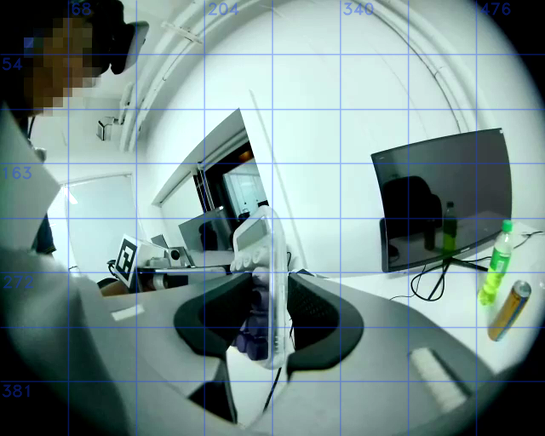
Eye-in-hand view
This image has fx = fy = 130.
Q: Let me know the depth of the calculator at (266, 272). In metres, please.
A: 0.102m
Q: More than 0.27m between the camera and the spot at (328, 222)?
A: yes
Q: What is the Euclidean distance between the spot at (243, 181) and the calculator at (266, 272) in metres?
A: 0.995m
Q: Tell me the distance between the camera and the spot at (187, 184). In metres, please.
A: 1.290m
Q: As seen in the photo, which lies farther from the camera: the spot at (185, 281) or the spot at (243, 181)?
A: the spot at (243, 181)
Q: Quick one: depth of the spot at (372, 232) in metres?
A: 0.482m
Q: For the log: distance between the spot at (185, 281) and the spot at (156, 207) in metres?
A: 2.537m
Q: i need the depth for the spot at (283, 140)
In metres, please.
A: 0.589m
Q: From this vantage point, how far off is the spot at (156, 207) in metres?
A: 1.783m
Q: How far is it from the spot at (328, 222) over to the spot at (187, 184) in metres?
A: 1.466m
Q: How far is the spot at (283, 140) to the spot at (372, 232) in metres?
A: 0.597m
